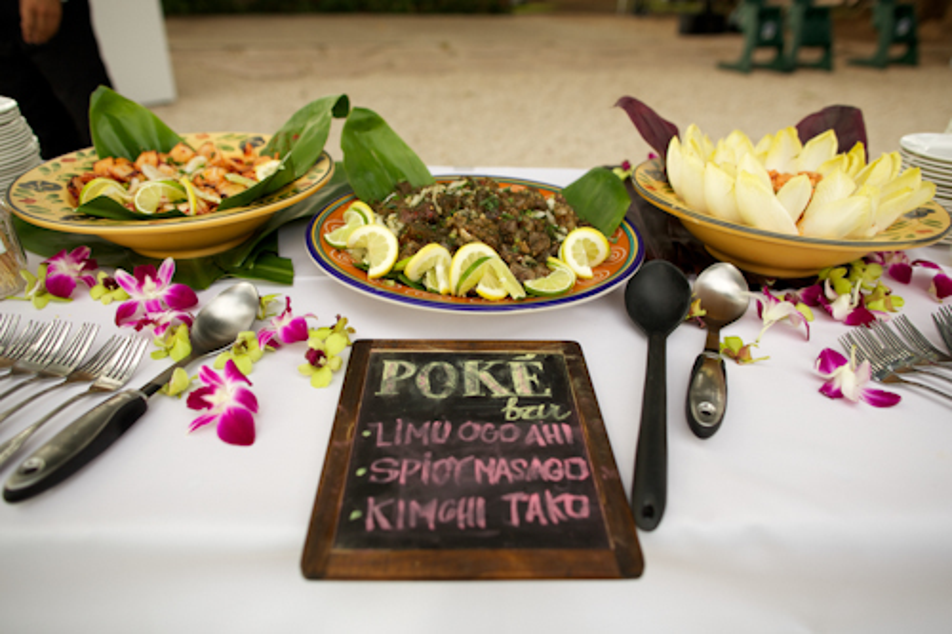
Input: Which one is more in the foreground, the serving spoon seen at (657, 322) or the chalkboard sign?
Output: chalkboard sign
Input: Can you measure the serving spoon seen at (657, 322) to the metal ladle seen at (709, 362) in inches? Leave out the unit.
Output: 2.6
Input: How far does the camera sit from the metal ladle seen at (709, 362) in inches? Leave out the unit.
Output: 22.5
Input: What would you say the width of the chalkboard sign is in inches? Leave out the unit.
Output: 8.4
